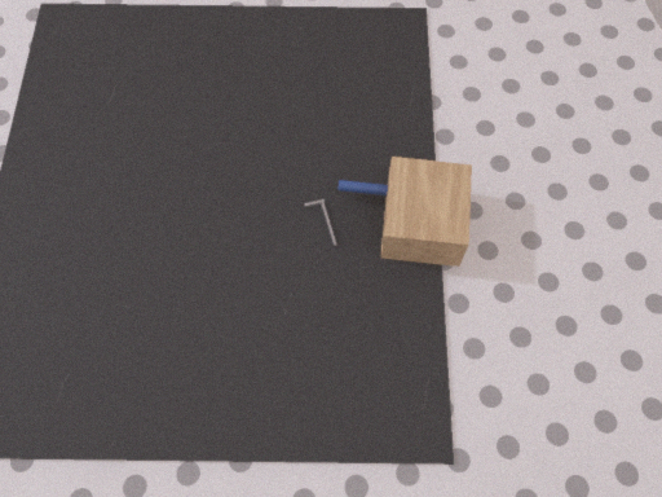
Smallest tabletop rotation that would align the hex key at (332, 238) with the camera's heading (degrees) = 16 degrees
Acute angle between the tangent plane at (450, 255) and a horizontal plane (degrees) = 90 degrees
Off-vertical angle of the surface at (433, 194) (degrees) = 90 degrees
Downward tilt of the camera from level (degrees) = 65 degrees
